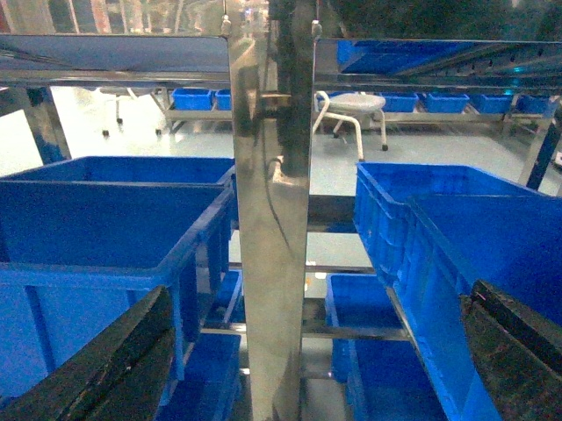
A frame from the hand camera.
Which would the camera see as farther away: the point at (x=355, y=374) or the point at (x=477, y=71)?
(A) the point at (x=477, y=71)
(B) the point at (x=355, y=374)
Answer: (B)
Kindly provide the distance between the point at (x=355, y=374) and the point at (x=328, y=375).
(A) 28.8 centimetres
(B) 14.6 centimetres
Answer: (A)
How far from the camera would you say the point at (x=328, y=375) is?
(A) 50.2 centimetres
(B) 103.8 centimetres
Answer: (B)
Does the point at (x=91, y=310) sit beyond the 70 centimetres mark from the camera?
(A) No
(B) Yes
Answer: (A)
